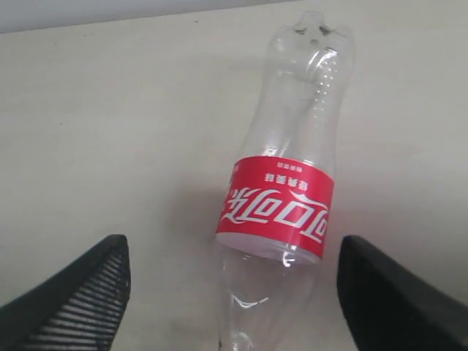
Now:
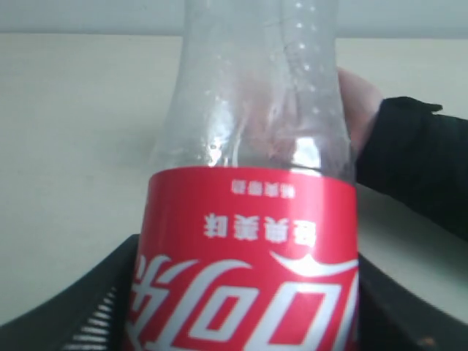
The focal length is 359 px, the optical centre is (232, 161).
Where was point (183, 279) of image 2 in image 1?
moved
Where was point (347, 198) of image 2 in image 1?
moved
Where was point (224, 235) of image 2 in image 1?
moved
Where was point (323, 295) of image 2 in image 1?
moved
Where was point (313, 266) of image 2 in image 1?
moved
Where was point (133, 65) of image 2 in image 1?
[178, 63]
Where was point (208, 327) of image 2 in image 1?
moved
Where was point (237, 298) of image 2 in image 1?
moved
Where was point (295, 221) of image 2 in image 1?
moved
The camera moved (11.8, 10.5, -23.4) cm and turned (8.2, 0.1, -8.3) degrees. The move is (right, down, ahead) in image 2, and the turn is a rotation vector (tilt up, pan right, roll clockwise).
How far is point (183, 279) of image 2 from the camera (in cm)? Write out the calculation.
Match in image 1: it moved, so can't triangulate
Estimated depth ~ 7.5 cm
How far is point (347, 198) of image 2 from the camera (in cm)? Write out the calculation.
Match in image 1: it moved, so can't triangulate
Estimated depth ~ 8.9 cm
